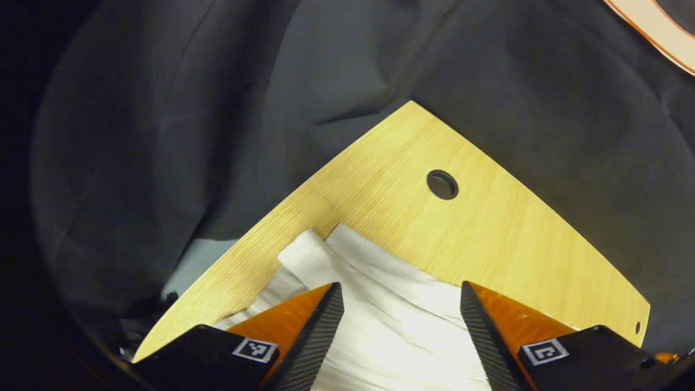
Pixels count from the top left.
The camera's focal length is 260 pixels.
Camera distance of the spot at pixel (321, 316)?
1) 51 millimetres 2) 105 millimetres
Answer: 2)
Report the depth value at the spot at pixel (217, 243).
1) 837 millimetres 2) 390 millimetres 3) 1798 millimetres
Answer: 1)
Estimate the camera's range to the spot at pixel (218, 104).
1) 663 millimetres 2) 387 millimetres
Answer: 2)
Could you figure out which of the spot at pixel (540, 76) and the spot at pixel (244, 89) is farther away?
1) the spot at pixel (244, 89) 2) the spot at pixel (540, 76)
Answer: 1)
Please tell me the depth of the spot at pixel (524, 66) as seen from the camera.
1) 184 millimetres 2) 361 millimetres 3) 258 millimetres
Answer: 3)
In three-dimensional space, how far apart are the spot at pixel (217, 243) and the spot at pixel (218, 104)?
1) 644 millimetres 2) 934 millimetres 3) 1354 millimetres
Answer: 1)
